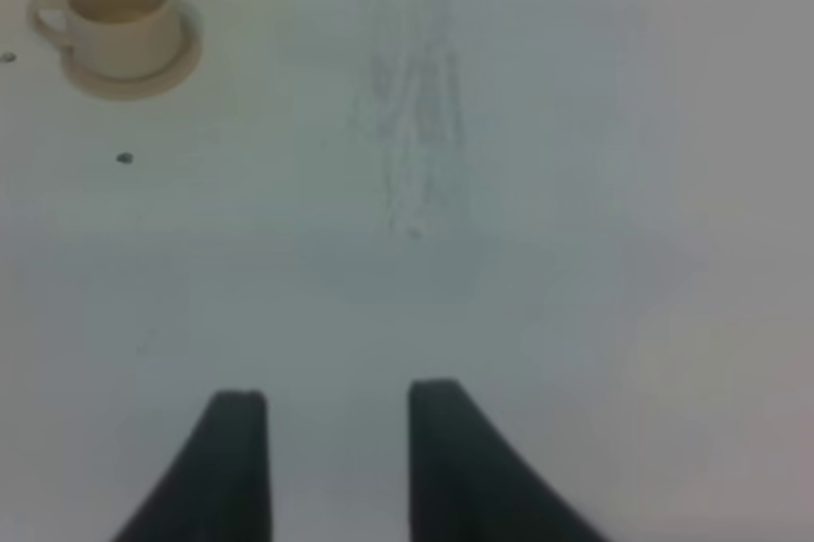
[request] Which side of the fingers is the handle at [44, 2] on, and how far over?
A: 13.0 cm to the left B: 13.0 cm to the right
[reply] A
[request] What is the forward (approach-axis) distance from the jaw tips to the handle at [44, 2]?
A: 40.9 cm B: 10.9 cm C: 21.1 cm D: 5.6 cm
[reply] A
